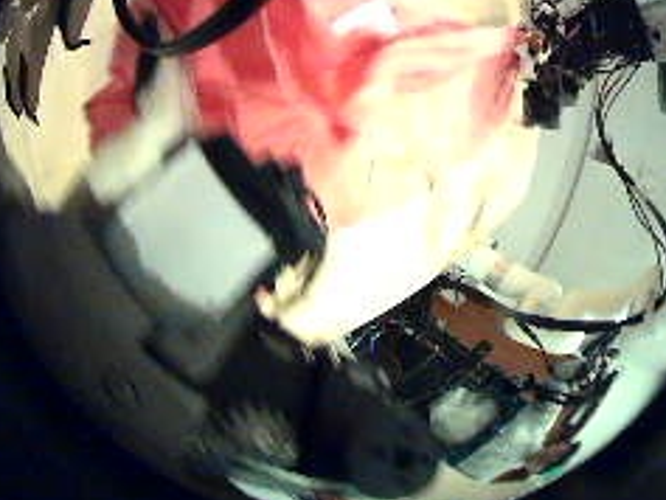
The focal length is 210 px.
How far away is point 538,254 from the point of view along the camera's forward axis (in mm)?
1082

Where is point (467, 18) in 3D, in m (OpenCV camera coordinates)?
(0.187, -0.289, 0.127)

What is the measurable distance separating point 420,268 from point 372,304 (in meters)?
0.119

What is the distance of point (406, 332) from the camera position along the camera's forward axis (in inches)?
31.80

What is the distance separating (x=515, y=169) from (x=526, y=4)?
1.448 feet

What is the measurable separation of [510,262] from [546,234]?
3.075ft

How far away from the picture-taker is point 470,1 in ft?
0.355

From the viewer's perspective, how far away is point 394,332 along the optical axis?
805 millimetres

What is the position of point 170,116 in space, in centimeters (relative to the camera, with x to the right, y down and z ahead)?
(-12.0, -7.5, 11.0)

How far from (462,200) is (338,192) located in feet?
0.986

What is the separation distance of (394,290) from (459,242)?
19.1 centimetres

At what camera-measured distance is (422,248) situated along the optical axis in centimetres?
39.5

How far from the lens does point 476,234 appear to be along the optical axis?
49.7cm

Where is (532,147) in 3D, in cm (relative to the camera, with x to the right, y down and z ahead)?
(61.1, -23.3, 42.9)

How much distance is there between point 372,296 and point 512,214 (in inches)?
50.06

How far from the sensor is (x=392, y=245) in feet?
1.123

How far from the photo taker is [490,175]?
14.67 inches

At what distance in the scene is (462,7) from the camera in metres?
0.114
